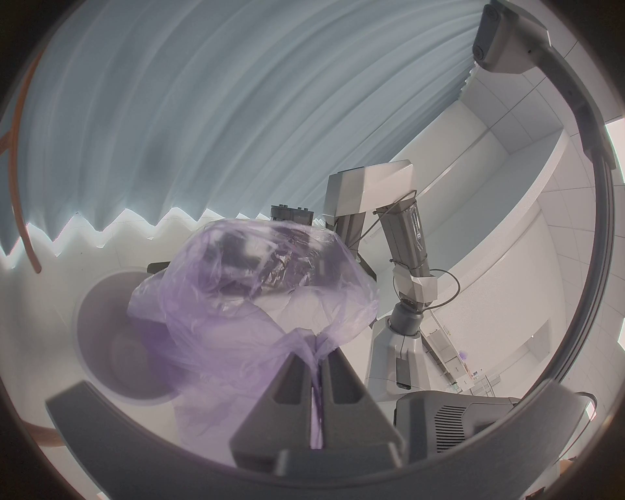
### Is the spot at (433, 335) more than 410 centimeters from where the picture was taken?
No.

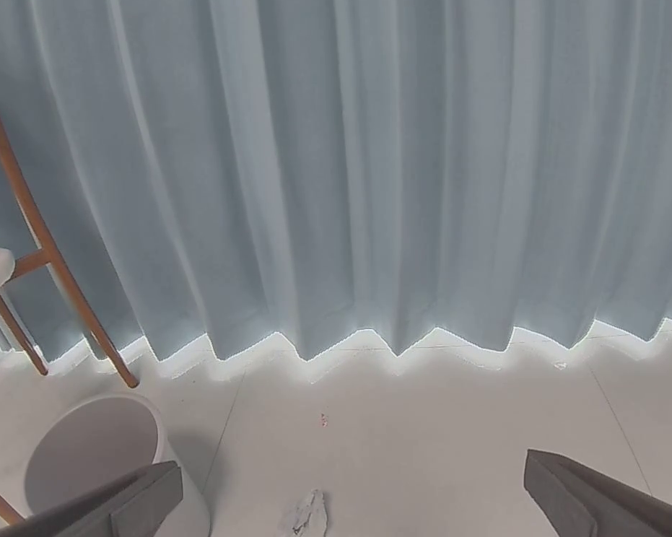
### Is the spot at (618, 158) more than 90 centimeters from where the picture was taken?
No.

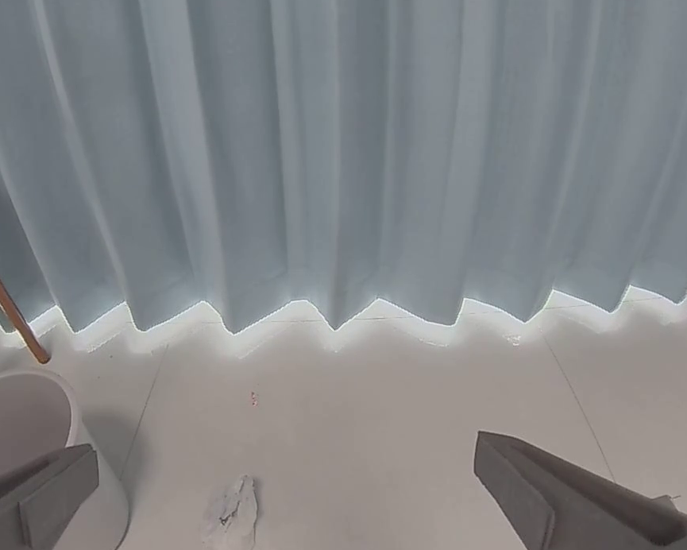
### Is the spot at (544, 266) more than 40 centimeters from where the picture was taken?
Yes.

